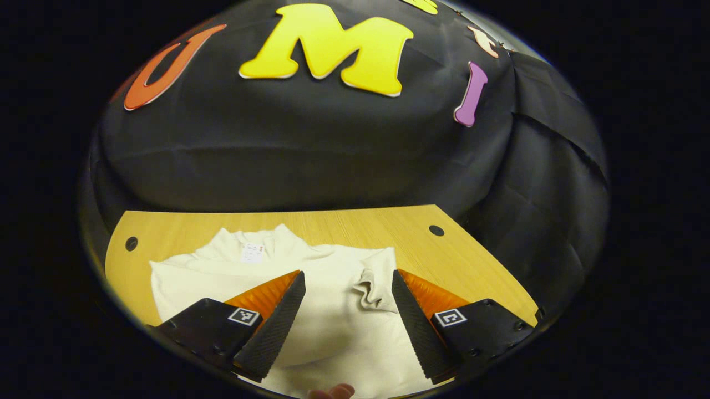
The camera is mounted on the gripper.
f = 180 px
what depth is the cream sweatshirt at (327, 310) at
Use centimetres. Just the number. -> 19.8
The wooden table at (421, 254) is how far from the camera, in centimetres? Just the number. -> 35.6
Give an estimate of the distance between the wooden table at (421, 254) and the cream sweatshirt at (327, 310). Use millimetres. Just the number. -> 246
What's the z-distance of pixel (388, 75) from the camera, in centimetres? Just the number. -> 27.6
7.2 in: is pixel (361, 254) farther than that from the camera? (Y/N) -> Y
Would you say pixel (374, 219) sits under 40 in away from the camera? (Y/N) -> Y
